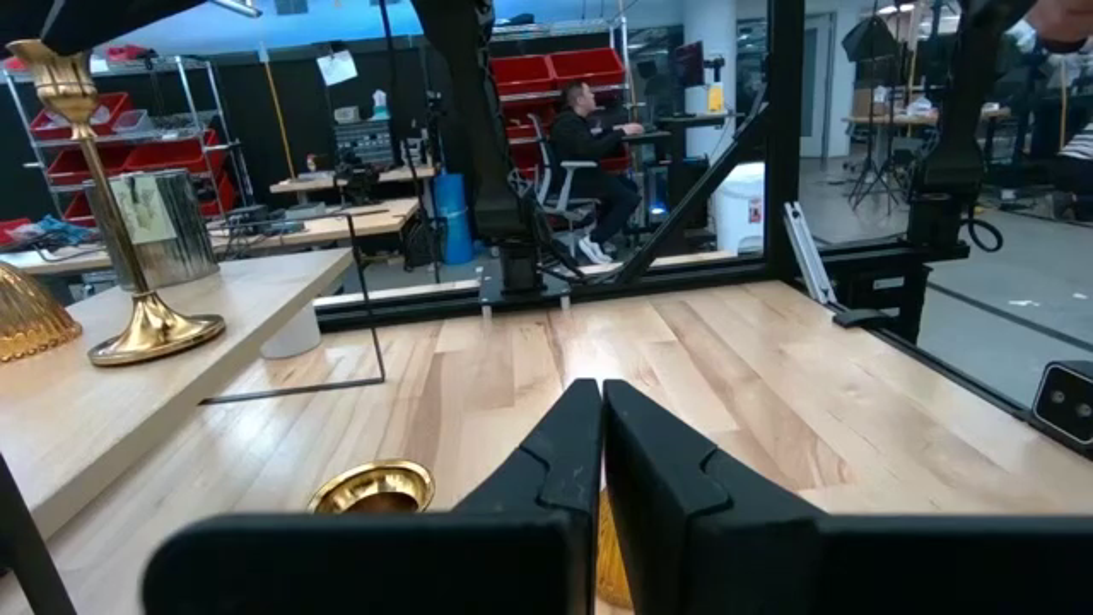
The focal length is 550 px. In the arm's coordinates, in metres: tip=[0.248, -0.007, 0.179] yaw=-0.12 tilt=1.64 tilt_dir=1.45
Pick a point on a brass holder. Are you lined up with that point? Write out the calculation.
Brass holder: pixel (161, 332)
Going straight down, the gripper lands: below the image
Offset right in the image ≈ -0.240 m
Offset up in the image ≈ 0.200 m
Image right, in the arm's axes = (cos(yaw), sin(yaw)) = (cos(-0.12), sin(-0.12)) = (0.993, -0.120)
Image up, in the arm's axes = (-sin(yaw), cos(yaw)) = (0.120, 0.993)
Move = offset right × image right + offset up × image up = -0.240 × (0.993, -0.120) + 0.200 × (0.120, 0.993) = (-0.214, 0.227) m
Goal = tip + move = (0.248, -0.007) + (-0.214, 0.227) = (0.034, 0.220) m
Distance to move = √((-0.214)² + 0.227²) = 0.312 m
Lined up (within 0.02 m)? 0.312 ≥ 0.02, so no
